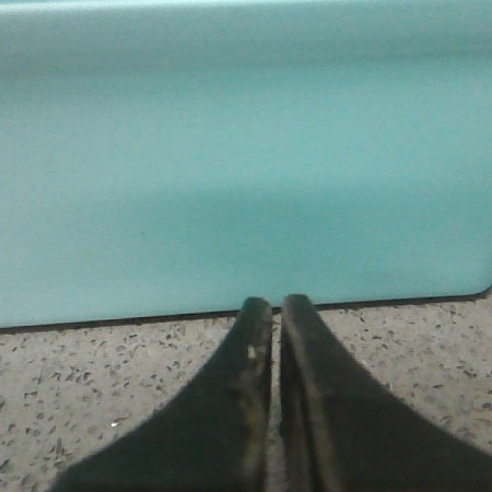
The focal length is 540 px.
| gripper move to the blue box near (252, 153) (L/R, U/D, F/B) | Left by 0.4 centimetres, up by 3.7 centimetres, forward by 3.5 centimetres |
